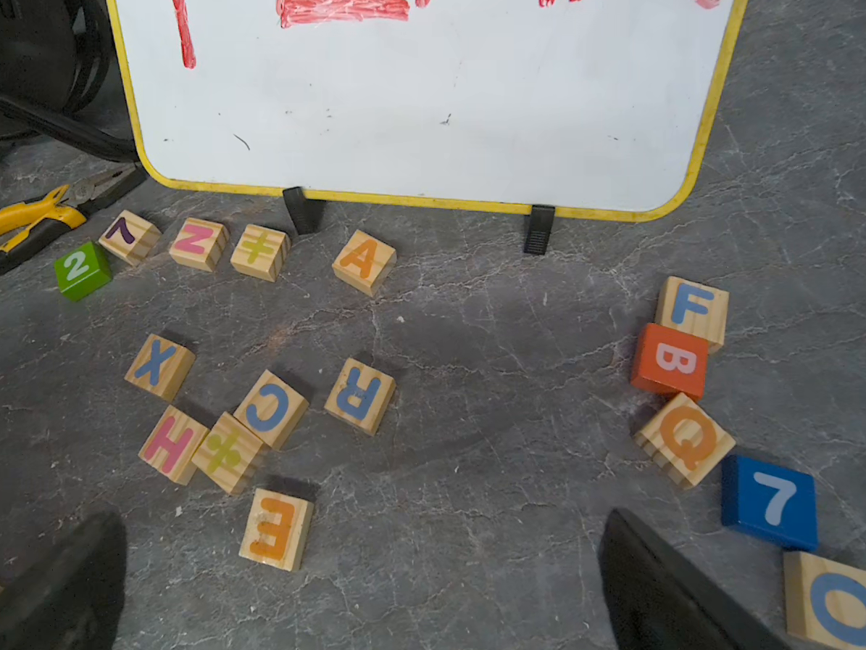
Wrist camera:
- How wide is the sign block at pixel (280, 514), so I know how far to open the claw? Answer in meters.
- ~0.031 m
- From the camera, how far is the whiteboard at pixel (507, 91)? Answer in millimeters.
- ~279 mm
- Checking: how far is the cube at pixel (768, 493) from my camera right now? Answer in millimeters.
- ~219 mm
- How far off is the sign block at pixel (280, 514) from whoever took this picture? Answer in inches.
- ~9.7 in
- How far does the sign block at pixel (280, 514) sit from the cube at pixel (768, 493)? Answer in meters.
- ~0.227 m
